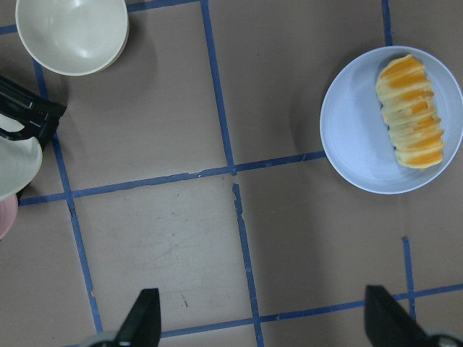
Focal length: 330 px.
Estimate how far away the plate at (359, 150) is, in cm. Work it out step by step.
Real span ~ 19.9 cm
Opposite edges: (391, 46), (391, 193)
Apparent span = 193 - 46 = 147 px
Distance = focal length * real span / apparent span = 330 * 19.9 / 147 = 44.7 cm
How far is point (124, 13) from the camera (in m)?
0.418
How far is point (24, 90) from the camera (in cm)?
44.9
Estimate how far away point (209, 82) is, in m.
0.468
